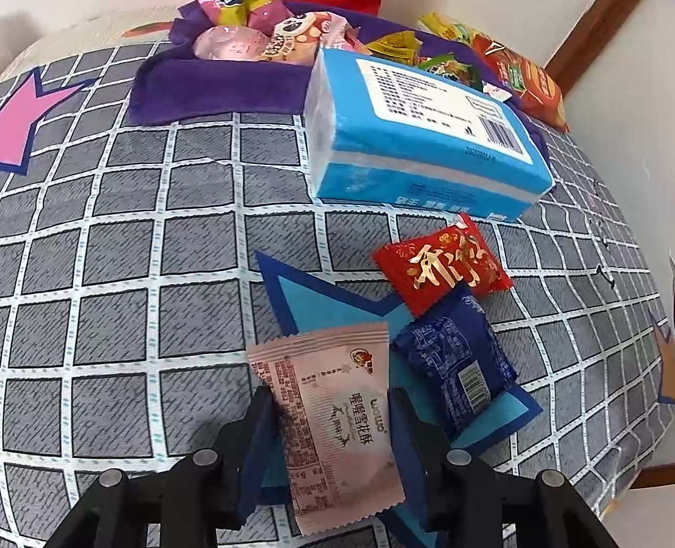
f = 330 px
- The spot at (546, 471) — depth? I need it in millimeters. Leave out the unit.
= 58
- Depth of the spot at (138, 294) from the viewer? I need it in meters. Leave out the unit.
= 0.12
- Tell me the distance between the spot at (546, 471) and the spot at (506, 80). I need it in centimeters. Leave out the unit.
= 45
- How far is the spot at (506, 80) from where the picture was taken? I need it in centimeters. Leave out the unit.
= 34
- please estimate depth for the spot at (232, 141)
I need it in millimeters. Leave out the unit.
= 184
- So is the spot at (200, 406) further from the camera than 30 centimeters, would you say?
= no
